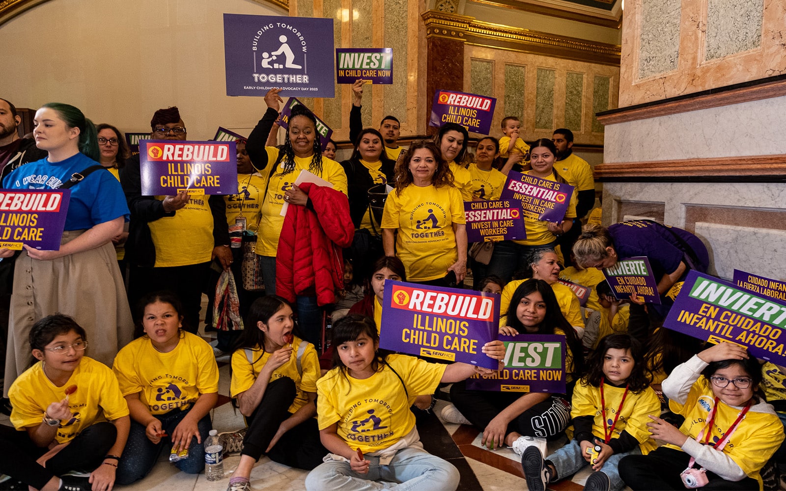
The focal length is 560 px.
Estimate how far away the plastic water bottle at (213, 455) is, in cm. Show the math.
Endpoints: (213, 429), (214, 480)
Real size ≈ 24.7 cm
Size in pixels = √((214 − 213)² + (480 − 429)²) = 51 px
Depth = focal length × real size / size in pixels = 560 × 24.7 / 51 = 271.2 cm
